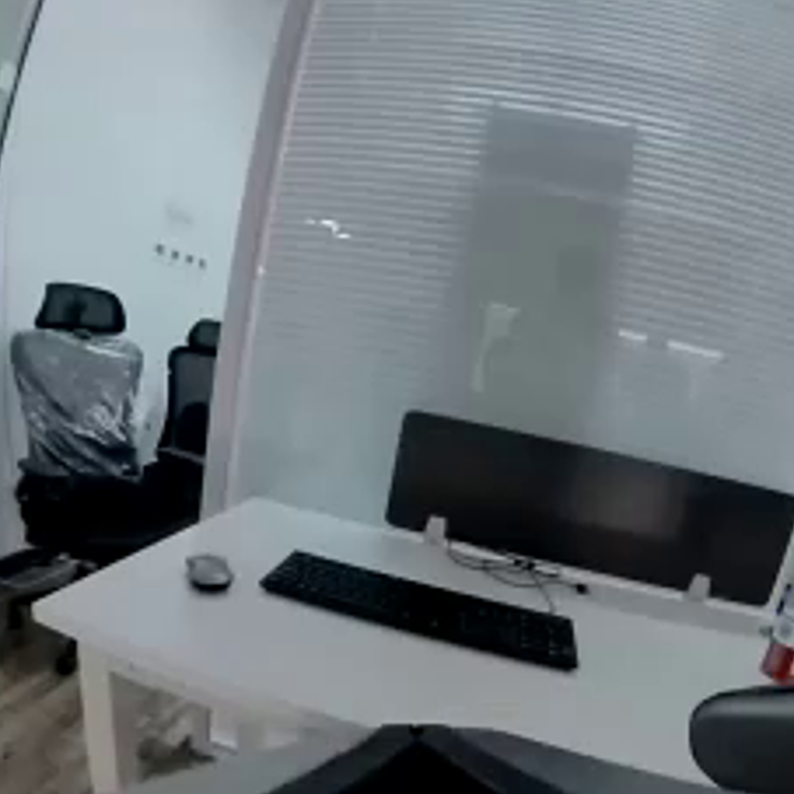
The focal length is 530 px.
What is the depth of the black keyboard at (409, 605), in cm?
74.0
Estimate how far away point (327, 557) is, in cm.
81.5
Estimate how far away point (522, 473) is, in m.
0.977
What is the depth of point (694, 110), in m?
0.857
